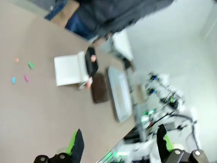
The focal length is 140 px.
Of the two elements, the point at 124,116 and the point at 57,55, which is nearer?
the point at 57,55

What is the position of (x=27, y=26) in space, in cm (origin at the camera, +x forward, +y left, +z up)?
(37.2, 26.6, 18.2)

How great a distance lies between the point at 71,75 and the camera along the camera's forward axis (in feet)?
1.529

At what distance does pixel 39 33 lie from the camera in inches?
16.50

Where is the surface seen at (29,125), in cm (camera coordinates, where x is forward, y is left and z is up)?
(30.6, 20.9, -11.4)

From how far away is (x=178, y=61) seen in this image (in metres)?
3.482

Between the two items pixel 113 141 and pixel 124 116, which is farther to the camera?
pixel 124 116

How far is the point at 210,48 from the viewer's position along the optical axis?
2.775 m

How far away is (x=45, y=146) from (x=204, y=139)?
413.7cm

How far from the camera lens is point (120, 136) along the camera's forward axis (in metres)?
0.807

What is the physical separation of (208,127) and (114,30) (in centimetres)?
378.7

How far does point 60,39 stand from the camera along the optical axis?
526 mm

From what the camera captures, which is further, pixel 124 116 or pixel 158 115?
pixel 158 115

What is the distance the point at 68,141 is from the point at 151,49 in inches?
153.23

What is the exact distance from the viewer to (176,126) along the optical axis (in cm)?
266.9

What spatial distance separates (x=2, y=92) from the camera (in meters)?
0.261

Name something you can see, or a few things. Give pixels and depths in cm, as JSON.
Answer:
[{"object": "stand", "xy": [67, 70], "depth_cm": 46.7}, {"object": "scraps", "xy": [26, 77], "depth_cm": 33.8}, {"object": "table", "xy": [33, 107], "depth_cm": 33.8}]

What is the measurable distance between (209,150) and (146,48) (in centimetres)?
363.7
